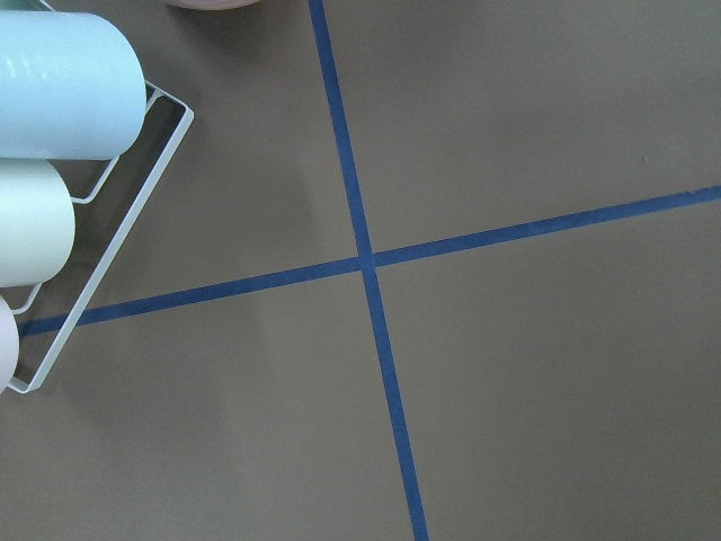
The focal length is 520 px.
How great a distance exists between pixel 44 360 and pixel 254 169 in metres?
0.194

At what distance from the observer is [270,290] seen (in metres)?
0.367

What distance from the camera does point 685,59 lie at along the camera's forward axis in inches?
14.50

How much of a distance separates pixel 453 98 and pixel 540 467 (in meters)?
0.266

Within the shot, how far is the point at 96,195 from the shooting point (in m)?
0.363

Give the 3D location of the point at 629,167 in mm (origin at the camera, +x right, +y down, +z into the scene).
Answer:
(189, -75, 368)

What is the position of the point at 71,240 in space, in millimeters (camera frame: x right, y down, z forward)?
(-153, -18, 278)

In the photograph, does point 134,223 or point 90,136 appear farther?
point 134,223

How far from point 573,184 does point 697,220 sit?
0.301ft

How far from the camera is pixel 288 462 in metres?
0.367

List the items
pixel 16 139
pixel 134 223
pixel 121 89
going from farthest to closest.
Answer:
pixel 134 223, pixel 121 89, pixel 16 139

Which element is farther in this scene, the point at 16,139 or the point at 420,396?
the point at 420,396

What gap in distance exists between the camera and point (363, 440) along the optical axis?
1.206ft

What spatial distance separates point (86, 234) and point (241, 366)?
14.1cm

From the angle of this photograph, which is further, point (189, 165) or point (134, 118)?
point (189, 165)

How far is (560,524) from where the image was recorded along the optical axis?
36.9 centimetres

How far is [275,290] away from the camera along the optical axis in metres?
0.367

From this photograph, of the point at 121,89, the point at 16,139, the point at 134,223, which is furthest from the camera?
the point at 134,223

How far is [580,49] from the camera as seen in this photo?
14.48 inches

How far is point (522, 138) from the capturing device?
0.368 meters

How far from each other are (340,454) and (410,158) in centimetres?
21.3

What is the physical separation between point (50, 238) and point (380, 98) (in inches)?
8.84

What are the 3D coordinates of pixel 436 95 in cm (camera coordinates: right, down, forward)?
(5.3, -12.5, 36.7)
